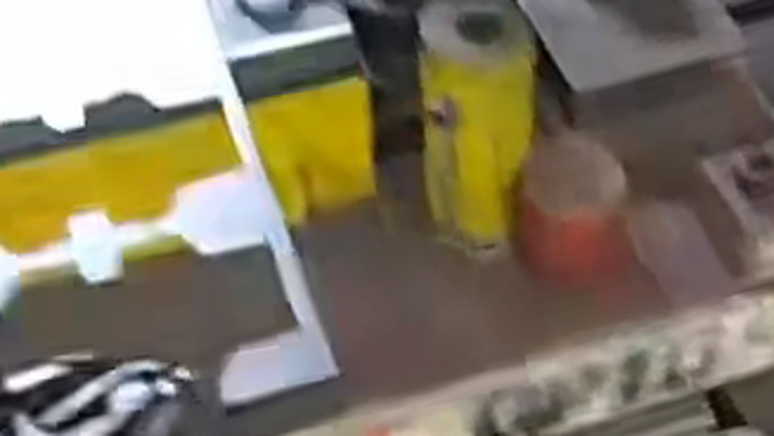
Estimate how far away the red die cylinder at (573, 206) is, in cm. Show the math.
Edges: (573, 131), (573, 283)
Real size ≈ 5.8 cm
Size in the image = 283 - 131 = 152 px
Focal length ≈ 1540 px
Distance from the camera = focal length * real size / size in the image = 1540 * 5.8 / 152 = 58.8 cm
